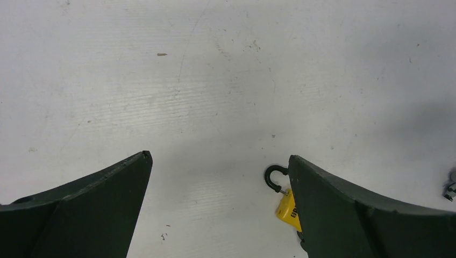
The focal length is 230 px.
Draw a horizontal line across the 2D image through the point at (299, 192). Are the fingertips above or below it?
above

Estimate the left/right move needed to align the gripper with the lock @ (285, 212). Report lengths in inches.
right by 3.3 in

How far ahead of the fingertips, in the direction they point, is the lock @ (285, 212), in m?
about 0.034 m

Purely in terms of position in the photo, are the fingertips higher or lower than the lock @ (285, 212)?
higher

